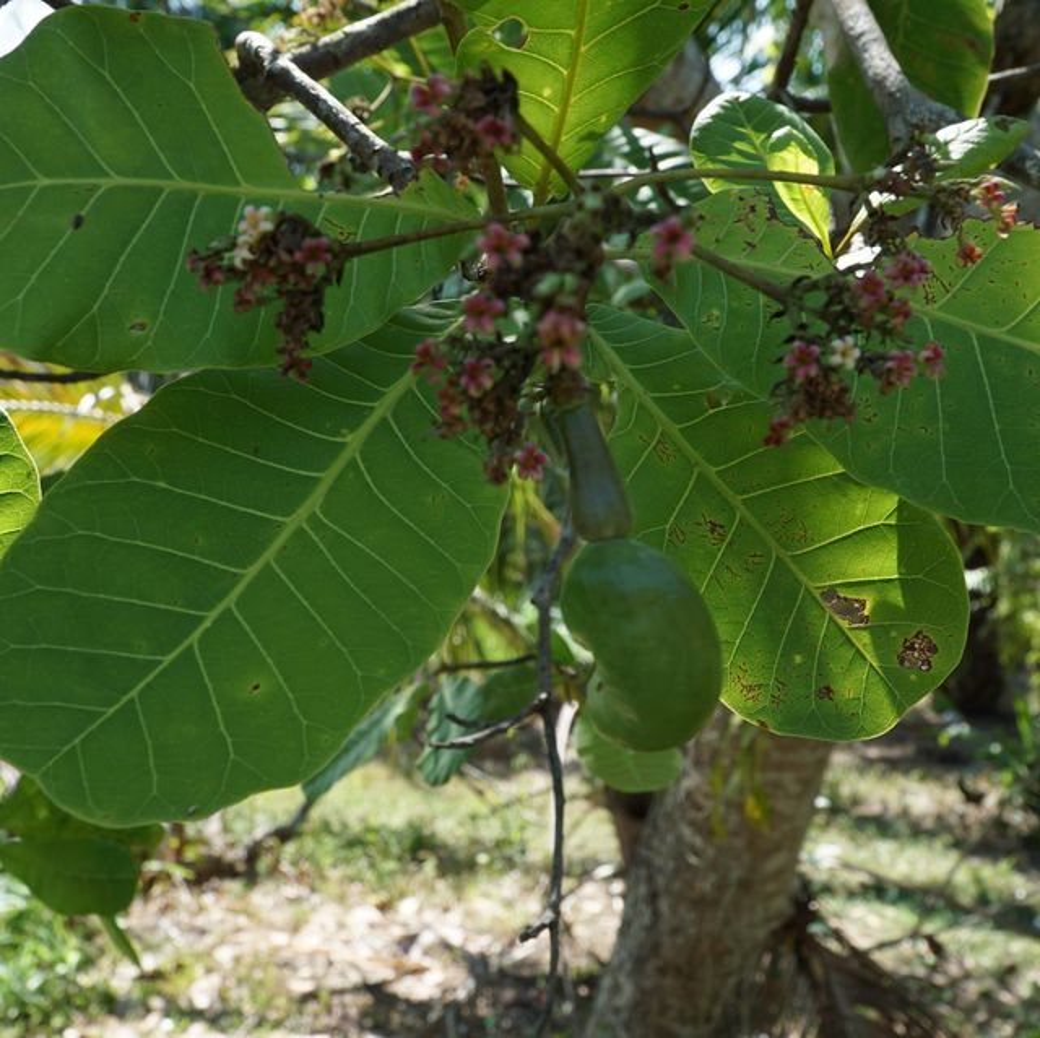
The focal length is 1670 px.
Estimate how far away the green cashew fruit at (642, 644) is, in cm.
30.6
